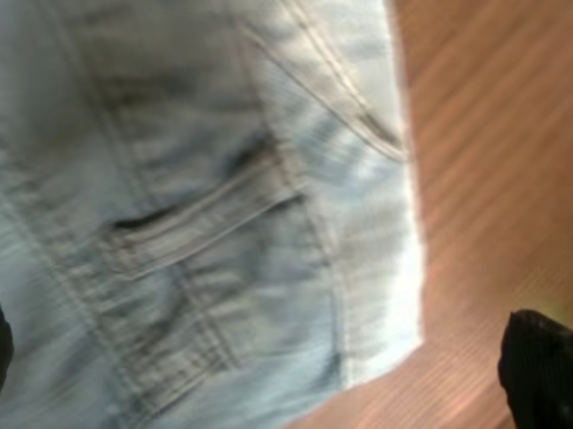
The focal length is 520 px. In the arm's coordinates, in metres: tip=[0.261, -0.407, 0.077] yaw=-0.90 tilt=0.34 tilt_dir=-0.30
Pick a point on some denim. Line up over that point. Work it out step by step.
Denim: at (76, 114)
Where the gripper would land: (183, 182)
Offset right in the image ≈ -0.031 m
Offset up in the image ≈ 0.025 m
Image right, in the arm's axes = (cos(yaw), sin(yaw)) = (cos(-0.90), sin(-0.90)) = (0.622, -0.783)
Image up, in the arm's axes = (-sin(yaw), cos(yaw)) = (0.783, 0.622)
Move = offset right × image right + offset up × image up = -0.031 × (0.622, -0.783) + 0.025 × (0.783, 0.622) = (0.000, 0.040) m
Goal = tip + move = (0.261, -0.407) + (0.000, 0.040) = (0.261, -0.367) m
Length of the move = √(0.000² + 0.040²) = 0.040 m
Lined up already (within 0.02 m)? 0.040 ≥ 0.02, so no
